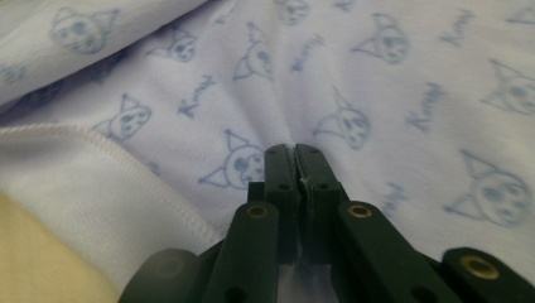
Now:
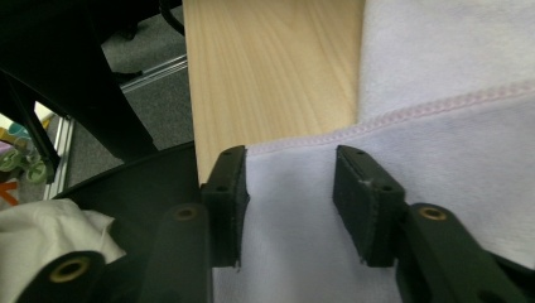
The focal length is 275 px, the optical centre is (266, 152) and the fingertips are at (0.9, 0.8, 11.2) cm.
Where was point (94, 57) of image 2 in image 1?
out of view
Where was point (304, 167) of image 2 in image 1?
[27, 71]
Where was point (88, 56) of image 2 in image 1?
out of view
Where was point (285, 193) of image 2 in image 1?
[8, 90]
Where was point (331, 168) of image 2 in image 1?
[48, 70]
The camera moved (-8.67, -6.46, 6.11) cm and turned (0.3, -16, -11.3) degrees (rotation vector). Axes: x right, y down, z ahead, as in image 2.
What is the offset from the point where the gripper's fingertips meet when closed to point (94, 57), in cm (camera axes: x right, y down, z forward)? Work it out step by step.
Match in image 1: out of view, so can't triangulate
Estimated depth: about 26.5 cm
Right of the camera: about -16.8 cm
Down from the camera: about -9.2 cm
Offset = (right, down, depth) - fingertips = (-16.8, -9.2, 26.5) - (0.9, 0.8, 11.2) = (-17.7, -10.0, 15.3) cm
Would the fingertips close on that exact spot? no
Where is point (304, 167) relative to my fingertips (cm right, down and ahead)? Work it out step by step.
Match in image 1: (27, 71)
Lens distortion: small
Corrected for the turn = (27, 71) rotated by (-0.3, 16, 11.3) degrees = (153, 54)
Disparity in x = 153 - 304 = -151 px
Pixels from centre = 153 - 266 = -113 px
Depth = (focal length * move right - pixels from centre * move ahead) / disparity = (275 * (-8.67) - (-113) * 6.11) / (-151) = (-2384.25 - (-690.43)) / (-151) = -1693.82 / (-151) = 11.2 cm
Right of the camera = (x - centre x) * depth / focal length = (304 - 266) * 11.2 / 275 = 1.5 cm
Down from the camera = (y - centre y) * depth / focal length = (167 - 152) * 11.2 / 275 = 0.6 cm
Offset = (right, down, depth) - fingertips = (1.5, 0.6, 11.2) - (0.9, 0.8, 11.2) = (0.6, -0.2, 0.0) cm
Would the fingertips close on that exact spot? yes
